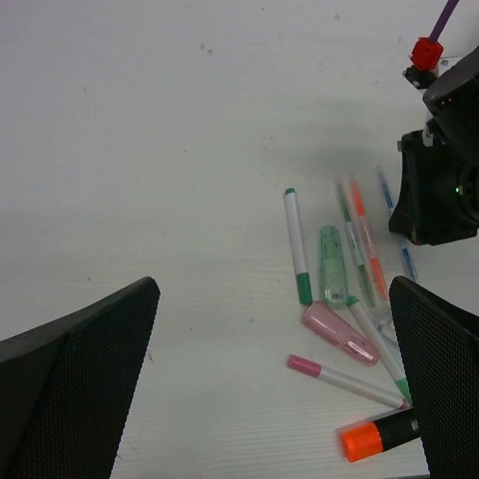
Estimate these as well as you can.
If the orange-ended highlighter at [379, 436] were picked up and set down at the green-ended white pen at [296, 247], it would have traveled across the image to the left.
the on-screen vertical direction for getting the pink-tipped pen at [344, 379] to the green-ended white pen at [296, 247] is up
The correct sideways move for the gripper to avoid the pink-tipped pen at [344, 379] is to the left.
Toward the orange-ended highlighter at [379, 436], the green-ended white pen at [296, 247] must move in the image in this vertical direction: down.
